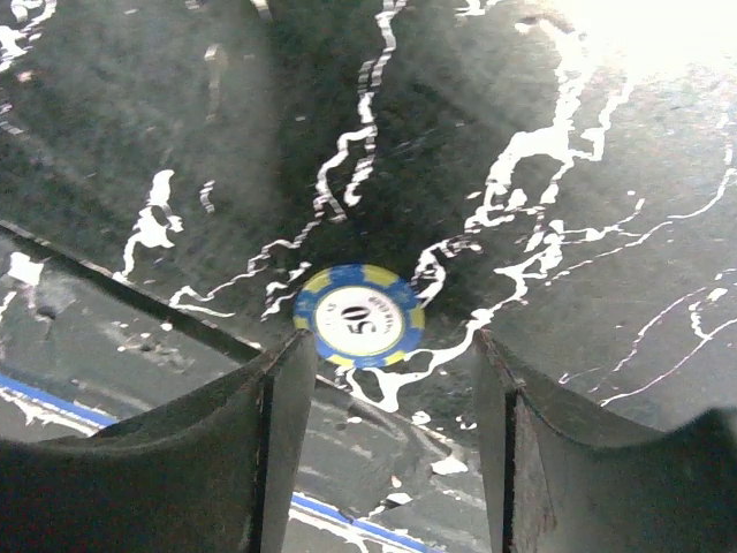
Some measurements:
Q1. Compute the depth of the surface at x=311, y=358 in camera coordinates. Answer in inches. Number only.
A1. 5.9

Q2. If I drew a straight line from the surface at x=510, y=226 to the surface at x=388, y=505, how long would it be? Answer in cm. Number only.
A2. 14.9

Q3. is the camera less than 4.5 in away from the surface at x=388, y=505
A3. no

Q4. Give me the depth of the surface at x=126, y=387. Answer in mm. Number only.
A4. 195

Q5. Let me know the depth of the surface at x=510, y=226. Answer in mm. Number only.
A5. 134

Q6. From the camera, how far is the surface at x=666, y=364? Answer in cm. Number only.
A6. 15.5

